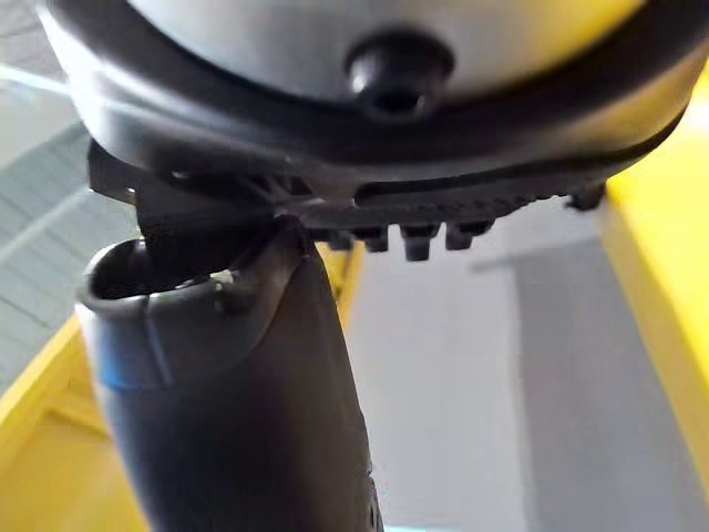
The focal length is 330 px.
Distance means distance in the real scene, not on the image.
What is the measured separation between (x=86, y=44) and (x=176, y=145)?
1.6 cm

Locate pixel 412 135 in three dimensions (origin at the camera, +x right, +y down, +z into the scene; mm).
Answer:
(8, -22, 55)

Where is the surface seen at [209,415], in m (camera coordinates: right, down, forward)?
(-0.027, 0.026, 0.060)

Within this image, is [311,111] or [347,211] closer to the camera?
[311,111]

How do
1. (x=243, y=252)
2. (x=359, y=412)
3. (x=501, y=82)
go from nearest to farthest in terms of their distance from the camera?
(x=501, y=82) < (x=243, y=252) < (x=359, y=412)

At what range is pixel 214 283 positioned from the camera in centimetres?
5.8

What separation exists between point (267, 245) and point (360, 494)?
0.239ft

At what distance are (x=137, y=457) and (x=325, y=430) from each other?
0.04 meters

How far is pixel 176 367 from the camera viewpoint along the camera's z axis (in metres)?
0.06

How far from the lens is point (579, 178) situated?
0.06 m

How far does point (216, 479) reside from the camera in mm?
65

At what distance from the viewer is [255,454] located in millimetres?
66

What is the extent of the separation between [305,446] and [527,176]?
0.07 metres

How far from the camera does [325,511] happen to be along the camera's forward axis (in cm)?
7.9

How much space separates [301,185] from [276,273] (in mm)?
18

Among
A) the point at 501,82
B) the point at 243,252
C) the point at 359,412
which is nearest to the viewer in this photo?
the point at 501,82

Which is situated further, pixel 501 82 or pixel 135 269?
pixel 135 269

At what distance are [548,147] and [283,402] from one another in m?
0.07

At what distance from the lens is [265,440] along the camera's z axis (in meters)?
0.07

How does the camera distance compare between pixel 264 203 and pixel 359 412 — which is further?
pixel 359 412

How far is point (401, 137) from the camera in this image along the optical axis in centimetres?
5.5

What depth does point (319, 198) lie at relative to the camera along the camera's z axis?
0.07 meters

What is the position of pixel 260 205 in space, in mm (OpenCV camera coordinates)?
(-20, -13, 69)
